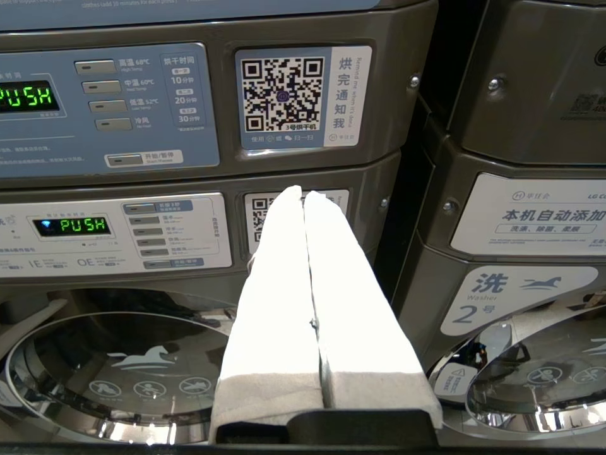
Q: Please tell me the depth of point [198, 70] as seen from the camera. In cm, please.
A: Approximately 28.8 cm.
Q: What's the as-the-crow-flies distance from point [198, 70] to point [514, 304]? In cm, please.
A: Approximately 46.9 cm.
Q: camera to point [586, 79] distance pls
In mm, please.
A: Approximately 331 mm.
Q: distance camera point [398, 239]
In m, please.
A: Approximately 0.532 m.
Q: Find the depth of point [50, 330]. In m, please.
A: Approximately 0.539 m.
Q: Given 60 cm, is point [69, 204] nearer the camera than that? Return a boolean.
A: True
